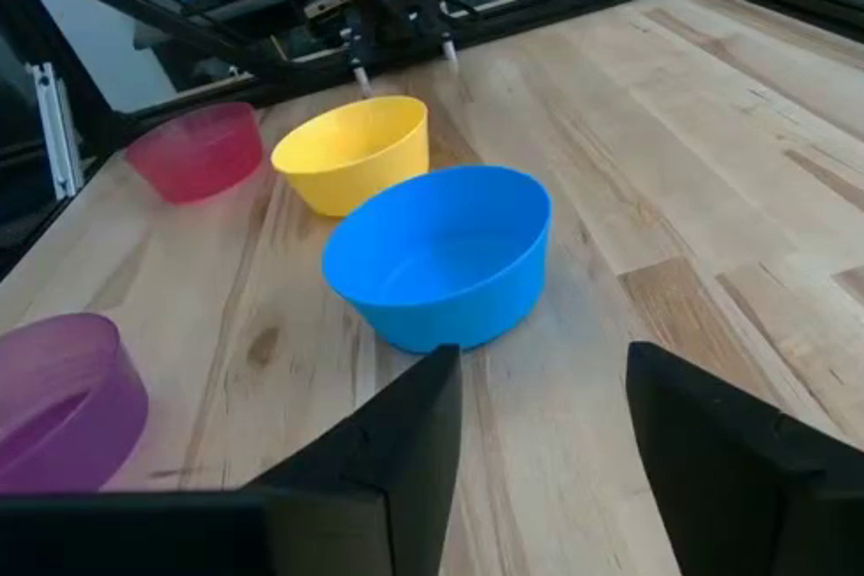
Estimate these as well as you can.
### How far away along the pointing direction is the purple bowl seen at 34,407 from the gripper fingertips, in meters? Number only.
0.173

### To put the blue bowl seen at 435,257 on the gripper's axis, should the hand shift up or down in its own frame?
down

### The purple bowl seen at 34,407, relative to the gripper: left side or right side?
left

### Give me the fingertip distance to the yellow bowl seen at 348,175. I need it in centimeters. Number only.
30.2

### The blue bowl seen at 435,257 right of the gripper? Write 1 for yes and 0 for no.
0

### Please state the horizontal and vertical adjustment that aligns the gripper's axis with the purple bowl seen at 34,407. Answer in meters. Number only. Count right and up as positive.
[-0.268, -0.128]

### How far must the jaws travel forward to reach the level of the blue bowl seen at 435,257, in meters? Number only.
0.233

